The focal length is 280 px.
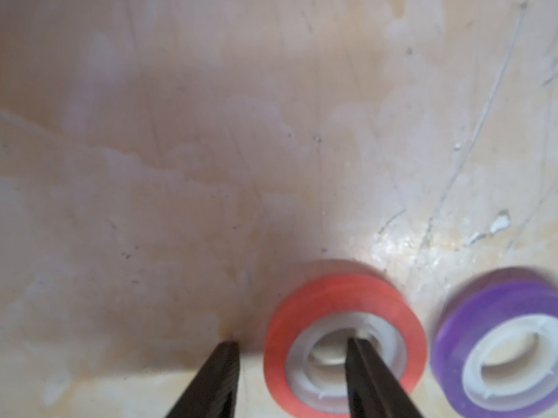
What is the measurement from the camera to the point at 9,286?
8.7 centimetres

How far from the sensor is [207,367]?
0.08 metres

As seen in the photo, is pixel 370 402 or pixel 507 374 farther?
pixel 507 374

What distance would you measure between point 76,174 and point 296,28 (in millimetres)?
68

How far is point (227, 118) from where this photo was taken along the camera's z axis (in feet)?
0.24

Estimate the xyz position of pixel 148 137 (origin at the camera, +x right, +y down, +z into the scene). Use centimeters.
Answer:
(-3.4, -1.8, 7.3)

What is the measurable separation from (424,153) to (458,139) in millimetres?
10

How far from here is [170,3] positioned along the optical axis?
6.3 cm

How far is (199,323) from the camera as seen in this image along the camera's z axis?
94 mm

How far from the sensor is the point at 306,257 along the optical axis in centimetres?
8.6

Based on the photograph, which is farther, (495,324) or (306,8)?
(495,324)

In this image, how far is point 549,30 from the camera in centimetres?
6.6

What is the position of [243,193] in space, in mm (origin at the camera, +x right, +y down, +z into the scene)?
(-10, -4, 79)

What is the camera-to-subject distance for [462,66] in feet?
0.23

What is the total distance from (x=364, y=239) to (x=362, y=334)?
3.0cm

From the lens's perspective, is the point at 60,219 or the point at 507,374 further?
the point at 507,374

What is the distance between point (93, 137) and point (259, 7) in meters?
0.05

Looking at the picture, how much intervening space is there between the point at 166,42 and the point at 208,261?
0.06m

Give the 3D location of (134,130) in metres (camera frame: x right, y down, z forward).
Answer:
(-0.037, -0.019, 0.073)

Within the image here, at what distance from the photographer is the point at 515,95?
71mm
